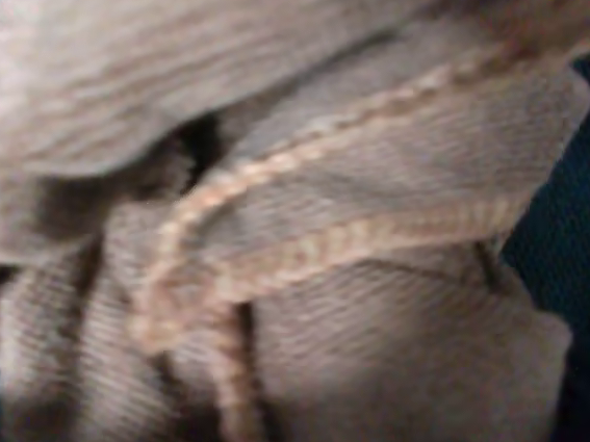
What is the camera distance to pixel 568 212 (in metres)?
0.130

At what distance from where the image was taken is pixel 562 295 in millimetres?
133

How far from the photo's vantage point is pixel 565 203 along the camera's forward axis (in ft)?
0.423

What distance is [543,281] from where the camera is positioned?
0.133m

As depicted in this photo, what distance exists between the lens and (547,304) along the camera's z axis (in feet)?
0.438

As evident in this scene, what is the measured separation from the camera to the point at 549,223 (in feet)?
0.427

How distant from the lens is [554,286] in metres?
0.133

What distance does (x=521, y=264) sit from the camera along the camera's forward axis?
132mm
